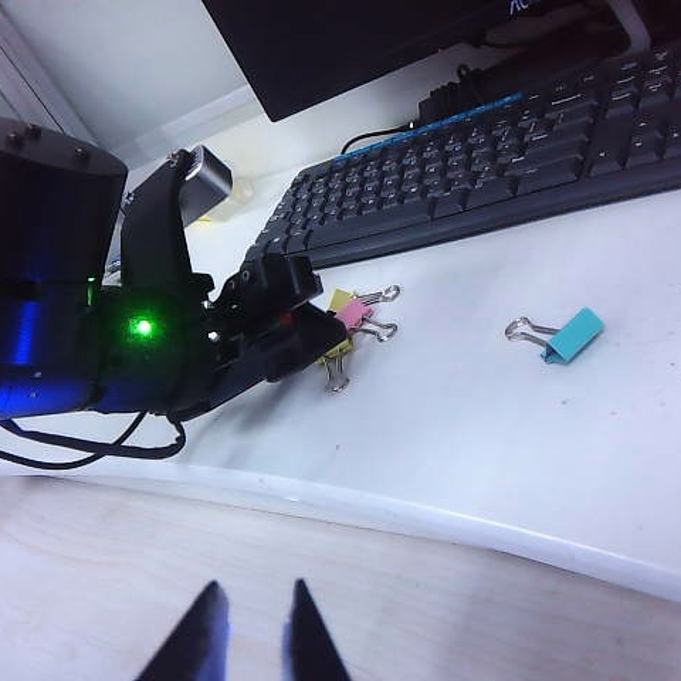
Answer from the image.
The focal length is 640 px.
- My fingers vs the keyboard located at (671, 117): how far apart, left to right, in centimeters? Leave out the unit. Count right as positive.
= +19.7
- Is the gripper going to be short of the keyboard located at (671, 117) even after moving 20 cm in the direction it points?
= Yes.
